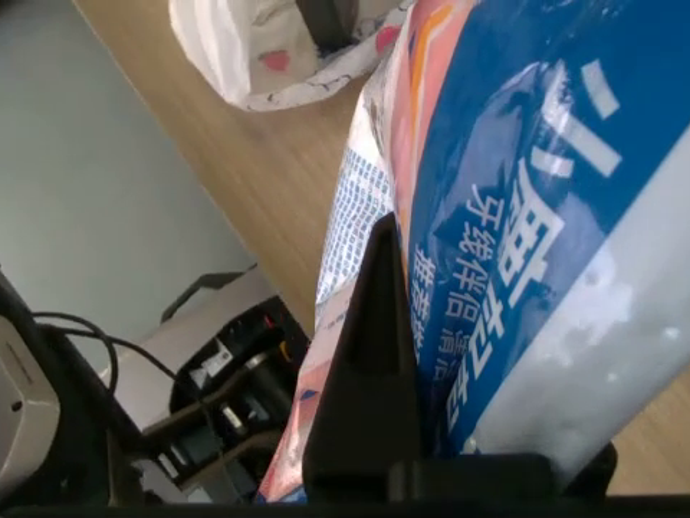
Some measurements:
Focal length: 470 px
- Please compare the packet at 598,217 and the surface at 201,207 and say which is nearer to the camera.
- The packet at 598,217.
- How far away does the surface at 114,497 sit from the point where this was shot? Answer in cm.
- 33.6 centimetres.
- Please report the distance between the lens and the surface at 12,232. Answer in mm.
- 1441 millimetres.
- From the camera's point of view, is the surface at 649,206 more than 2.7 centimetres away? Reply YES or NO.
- YES.
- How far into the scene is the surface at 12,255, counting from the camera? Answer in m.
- 1.418 metres.
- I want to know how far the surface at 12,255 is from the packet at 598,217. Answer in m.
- 1.687 metres.
